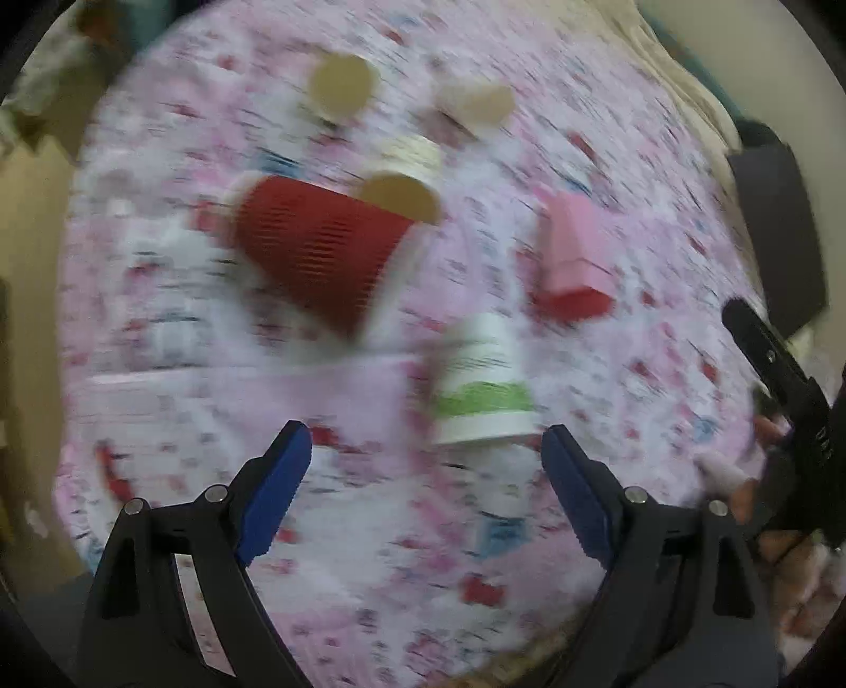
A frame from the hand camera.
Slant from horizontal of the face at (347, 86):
77 degrees
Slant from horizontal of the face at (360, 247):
20 degrees
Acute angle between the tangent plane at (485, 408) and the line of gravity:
62 degrees
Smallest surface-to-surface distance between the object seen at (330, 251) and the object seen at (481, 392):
55 mm
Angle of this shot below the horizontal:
69 degrees
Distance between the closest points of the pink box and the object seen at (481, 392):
70 mm
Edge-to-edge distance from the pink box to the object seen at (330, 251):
134 mm
